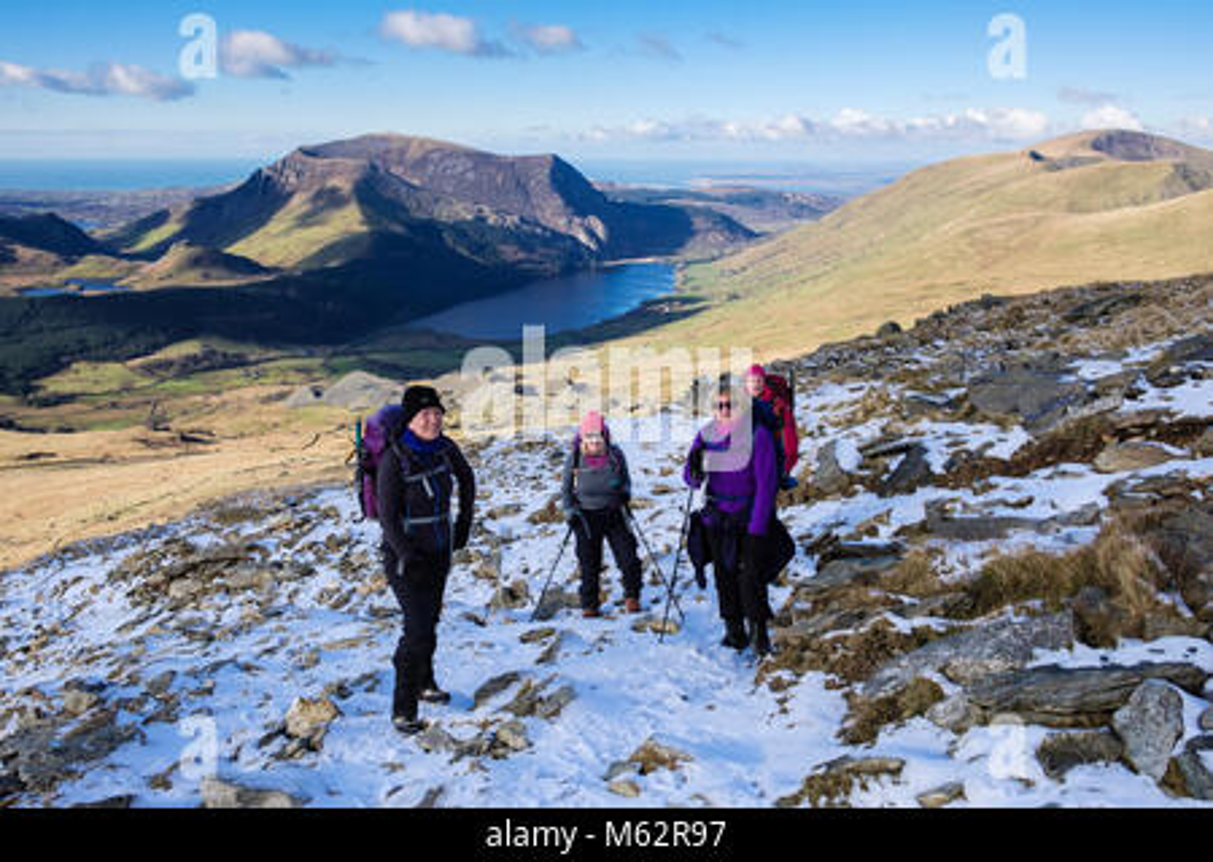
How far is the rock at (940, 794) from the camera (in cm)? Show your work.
Opposite edges: (917, 804), (965, 788)
Real size: about 37.1 cm
Size in the image = sqrt((965 - 917)^2 + (804 - 788)^2) = 51 px
Focal length: about 690 px
Depth = focal length * real size / size in the image = 690 * 37.1 / 51 = 501.9 cm
